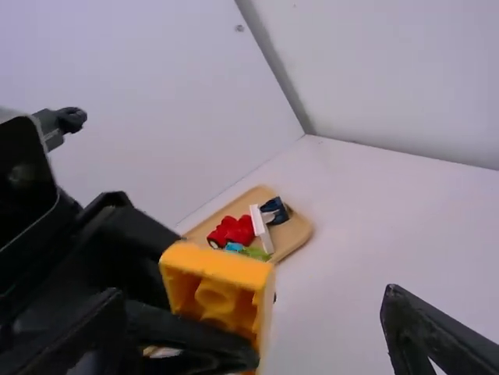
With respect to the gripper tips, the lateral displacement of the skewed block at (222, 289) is 0.8 cm left.
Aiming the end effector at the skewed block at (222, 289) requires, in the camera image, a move up.
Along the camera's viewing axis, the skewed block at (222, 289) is 8.5 cm out.
